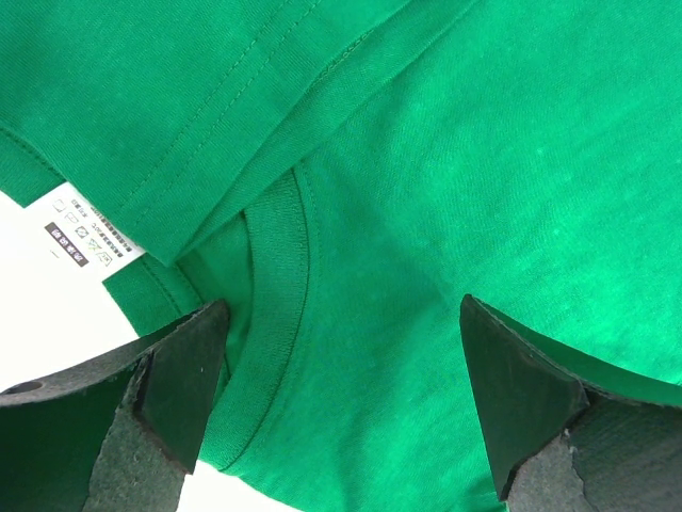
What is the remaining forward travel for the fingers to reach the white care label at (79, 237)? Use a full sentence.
Depth-wise, along the approach, the white care label at (79, 237) lies in front of the fingers by 1.4 centimeters.
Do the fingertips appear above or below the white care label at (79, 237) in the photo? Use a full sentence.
The fingertips appear below the white care label at (79, 237) in the photo.
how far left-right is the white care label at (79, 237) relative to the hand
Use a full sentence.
The horizontal offset in the image from the tool tip to the white care label at (79, 237) is 8.9 centimeters left.
